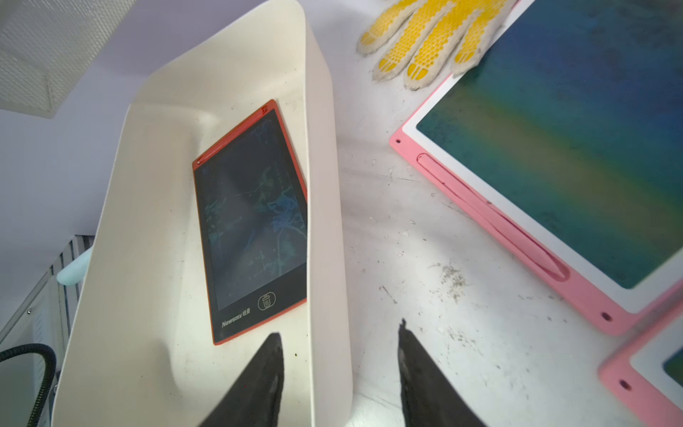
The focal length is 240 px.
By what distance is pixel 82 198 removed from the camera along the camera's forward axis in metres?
0.392

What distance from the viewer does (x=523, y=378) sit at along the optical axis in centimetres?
14.9

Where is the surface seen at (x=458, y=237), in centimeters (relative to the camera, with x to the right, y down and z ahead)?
(9.3, 2.0, 18.2)

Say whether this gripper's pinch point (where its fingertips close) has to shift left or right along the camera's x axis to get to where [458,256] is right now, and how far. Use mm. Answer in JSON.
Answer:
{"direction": "right", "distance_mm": 90}

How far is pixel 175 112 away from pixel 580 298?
417 mm

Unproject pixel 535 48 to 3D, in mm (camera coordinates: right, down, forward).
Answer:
(159, -119, 190)

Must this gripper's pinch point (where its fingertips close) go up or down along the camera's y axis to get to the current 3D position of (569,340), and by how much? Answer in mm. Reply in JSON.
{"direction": "down", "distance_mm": 24}

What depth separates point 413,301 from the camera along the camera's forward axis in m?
0.183

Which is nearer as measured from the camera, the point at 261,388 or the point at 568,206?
the point at 261,388

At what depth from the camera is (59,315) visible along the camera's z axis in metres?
0.374

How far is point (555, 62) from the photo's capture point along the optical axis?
7.15 inches

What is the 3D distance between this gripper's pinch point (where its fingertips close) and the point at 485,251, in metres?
0.134

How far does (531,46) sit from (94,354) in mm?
453

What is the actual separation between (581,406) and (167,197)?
0.400 metres

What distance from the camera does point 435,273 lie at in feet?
0.598

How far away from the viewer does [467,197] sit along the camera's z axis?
0.183 meters

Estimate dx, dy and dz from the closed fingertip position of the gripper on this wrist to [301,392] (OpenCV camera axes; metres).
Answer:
(-0.030, 0.091, 0.104)

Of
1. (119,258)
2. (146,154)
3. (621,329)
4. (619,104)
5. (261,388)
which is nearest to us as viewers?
(261,388)

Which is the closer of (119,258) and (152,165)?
(119,258)

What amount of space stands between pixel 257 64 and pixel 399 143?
0.184 metres

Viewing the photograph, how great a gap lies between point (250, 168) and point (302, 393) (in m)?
0.209

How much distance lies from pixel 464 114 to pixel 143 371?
383mm

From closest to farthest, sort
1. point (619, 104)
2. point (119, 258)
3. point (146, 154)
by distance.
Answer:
point (619, 104), point (119, 258), point (146, 154)

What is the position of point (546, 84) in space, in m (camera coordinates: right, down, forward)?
(0.158, -0.088, 0.181)

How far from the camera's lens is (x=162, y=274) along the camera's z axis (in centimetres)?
27.7

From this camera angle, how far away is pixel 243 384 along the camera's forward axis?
68mm

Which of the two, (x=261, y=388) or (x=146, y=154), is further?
(x=146, y=154)
